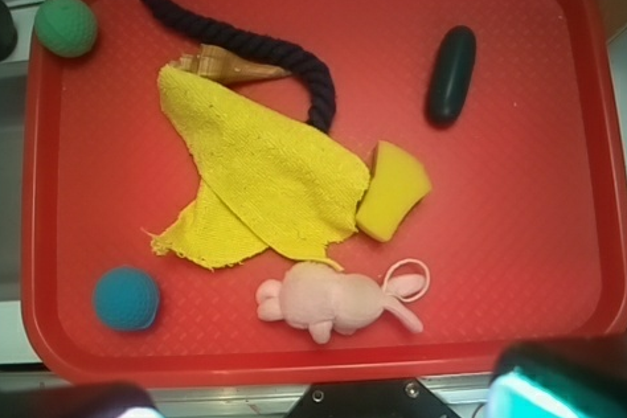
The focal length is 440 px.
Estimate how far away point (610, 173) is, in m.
0.284
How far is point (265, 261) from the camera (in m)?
0.290
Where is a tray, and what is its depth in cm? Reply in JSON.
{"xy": [529, 234], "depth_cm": 29.2}
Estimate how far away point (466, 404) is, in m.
0.282
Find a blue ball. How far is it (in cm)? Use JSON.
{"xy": [126, 298], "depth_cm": 26.1}
